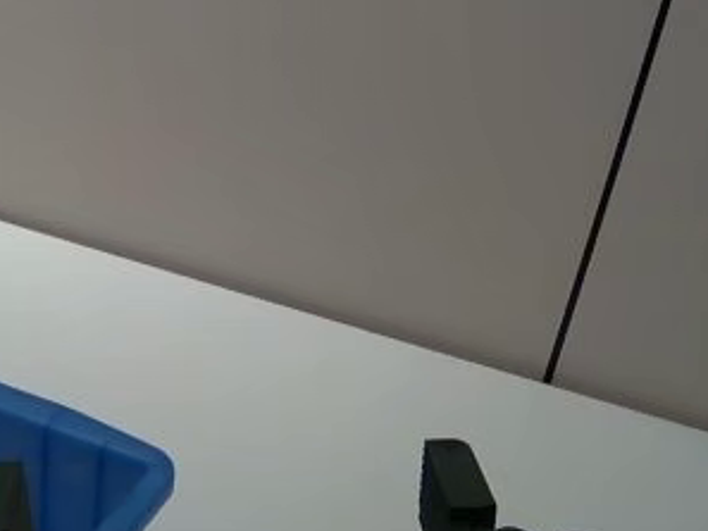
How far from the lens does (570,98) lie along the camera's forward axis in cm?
50.1

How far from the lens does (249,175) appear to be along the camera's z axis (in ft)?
1.847

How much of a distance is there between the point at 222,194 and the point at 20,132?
0.475 ft

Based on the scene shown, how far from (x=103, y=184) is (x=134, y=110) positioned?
0.057m

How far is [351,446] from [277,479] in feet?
0.160

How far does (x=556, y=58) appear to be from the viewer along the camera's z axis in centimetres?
49.5

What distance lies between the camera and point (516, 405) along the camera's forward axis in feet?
1.754

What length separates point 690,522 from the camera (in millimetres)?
476

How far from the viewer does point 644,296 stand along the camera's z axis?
0.533 metres

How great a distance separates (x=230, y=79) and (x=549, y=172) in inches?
7.28

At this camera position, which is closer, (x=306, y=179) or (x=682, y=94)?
(x=682, y=94)

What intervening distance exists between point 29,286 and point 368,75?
235mm

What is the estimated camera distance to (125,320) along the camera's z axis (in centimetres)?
53.4

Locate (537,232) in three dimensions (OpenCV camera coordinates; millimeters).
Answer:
(98, -19, 535)

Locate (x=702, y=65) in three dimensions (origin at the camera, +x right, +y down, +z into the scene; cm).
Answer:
(16.5, -9.7, 47.9)

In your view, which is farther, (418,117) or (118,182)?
(118,182)

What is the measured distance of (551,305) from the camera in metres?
0.550

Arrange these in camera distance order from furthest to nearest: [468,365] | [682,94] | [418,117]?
1. [468,365]
2. [418,117]
3. [682,94]

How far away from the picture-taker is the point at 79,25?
0.549m

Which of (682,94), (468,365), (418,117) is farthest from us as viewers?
(468,365)

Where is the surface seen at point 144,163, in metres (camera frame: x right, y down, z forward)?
(-0.131, -0.064, 0.577)

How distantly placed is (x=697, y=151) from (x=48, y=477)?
349mm

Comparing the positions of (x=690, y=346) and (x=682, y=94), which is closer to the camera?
(x=682, y=94)
